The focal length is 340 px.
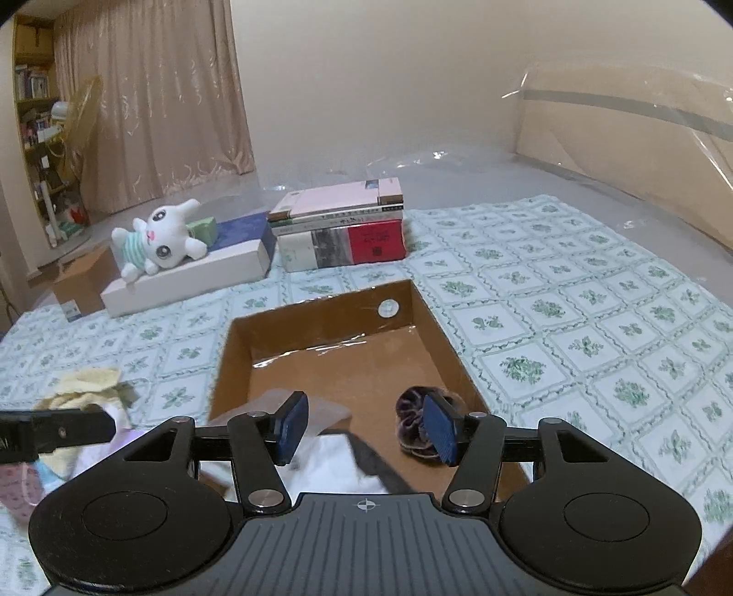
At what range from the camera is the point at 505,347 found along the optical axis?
14.54 inches

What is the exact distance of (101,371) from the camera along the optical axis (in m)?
0.35

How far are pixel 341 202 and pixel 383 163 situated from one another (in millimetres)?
870

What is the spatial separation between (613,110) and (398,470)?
1.29 m

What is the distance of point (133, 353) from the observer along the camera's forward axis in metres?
0.45

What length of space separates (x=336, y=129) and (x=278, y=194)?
1.310 ft

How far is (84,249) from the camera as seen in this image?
1.22m

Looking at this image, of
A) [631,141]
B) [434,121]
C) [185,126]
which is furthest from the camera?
[185,126]

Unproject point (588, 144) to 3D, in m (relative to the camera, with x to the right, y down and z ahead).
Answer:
(0.837, -0.645, 0.962)

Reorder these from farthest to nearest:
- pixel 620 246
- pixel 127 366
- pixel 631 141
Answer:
1. pixel 631 141
2. pixel 620 246
3. pixel 127 366

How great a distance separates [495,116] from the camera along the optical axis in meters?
1.31

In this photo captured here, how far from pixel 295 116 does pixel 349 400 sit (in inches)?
49.54

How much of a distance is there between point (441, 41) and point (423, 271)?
49.86 inches

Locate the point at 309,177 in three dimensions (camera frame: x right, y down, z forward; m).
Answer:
(-0.222, -0.558, 1.284)

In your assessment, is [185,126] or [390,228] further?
[185,126]

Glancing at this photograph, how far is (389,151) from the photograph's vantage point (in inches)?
52.61

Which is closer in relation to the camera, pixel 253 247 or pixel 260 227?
pixel 253 247

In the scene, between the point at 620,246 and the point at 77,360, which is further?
the point at 620,246

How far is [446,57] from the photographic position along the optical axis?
1.14 m

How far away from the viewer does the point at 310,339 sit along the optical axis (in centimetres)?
40.0

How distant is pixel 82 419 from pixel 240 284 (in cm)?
46.2

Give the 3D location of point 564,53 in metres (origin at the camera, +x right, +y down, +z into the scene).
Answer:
(0.816, -1.081, 0.909)

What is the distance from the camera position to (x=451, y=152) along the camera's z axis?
1.32 metres
